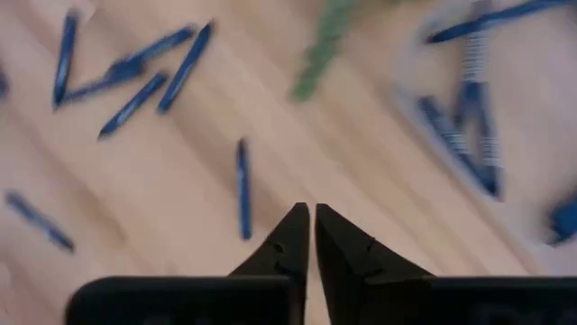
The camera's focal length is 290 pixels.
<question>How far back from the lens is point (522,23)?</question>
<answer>From where the picture was taken, point (522,23) is about 0.201 m away.</answer>
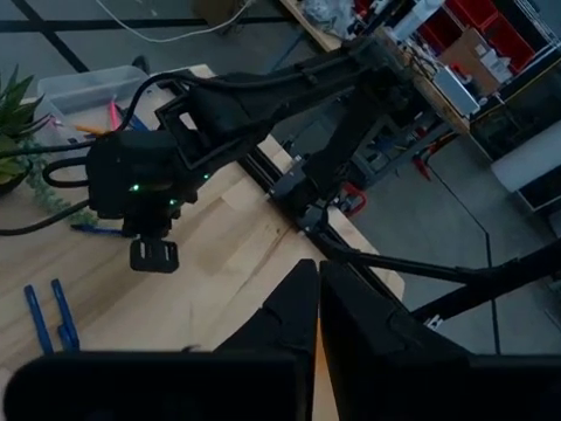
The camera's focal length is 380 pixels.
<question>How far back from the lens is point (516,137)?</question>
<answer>From where the picture was taken, point (516,137) is about 5.696 m away.</answer>
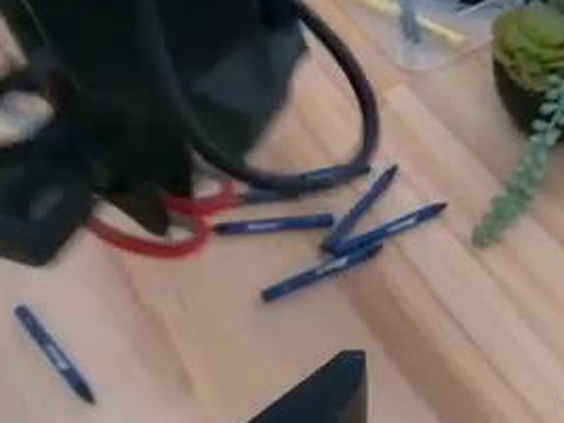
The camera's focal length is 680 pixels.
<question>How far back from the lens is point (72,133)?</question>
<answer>From where the picture was taken, point (72,133) is about 0.276 m away.</answer>
